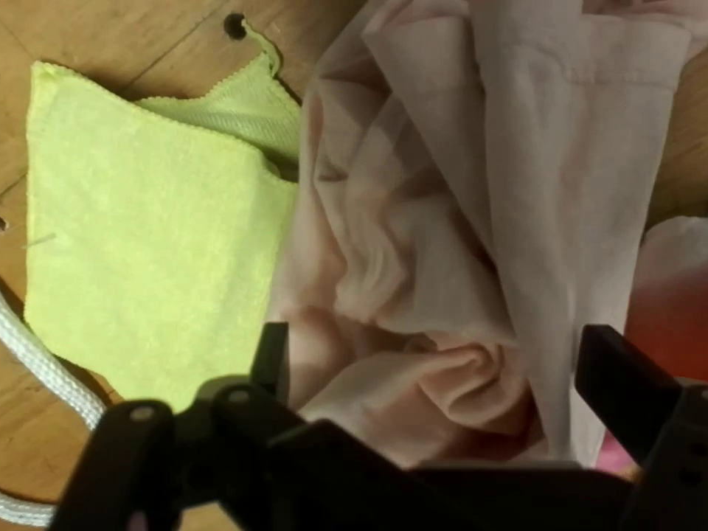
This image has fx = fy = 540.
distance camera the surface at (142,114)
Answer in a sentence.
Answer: The surface at (142,114) sits about 20.2 centimeters away.
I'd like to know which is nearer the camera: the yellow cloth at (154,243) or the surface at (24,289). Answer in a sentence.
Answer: The closer one is the yellow cloth at (154,243).
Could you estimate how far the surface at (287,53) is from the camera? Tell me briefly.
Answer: Estimated at 21.0 centimeters.
